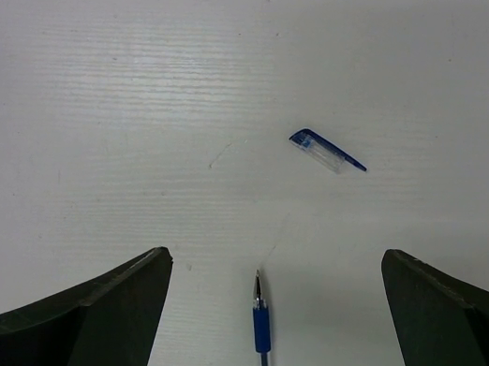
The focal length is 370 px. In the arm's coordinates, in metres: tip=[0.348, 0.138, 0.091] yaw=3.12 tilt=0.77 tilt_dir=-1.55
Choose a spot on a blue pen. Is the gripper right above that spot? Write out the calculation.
Blue pen: pixel (259, 310)
Spot straight below the gripper: (282, 226)
Error right in the image ≈ -0.014 m
Error up in the image ≈ -0.054 m
Image right, in the arm's axes = (cos(yaw), sin(yaw)) = (cos(3.12), sin(3.12)) = (-1.000, 0.022)
Image up, in the arm's axes = (-sin(yaw), cos(yaw)) = (-0.022, -1.000)
Move = error right × image right + error up × image up = -0.014 × (-1.000, 0.022) + (-0.054) × (-0.022, -1.000) = (0.015, 0.054) m
Target = tip + move = (0.348, 0.138) + (0.015, 0.054) = (0.363, 0.192) m
Length of the move = √(0.015² + 0.054²) = 0.056 m
Lined up (within 0.02 m)? 0.056 ≥ 0.02, so no
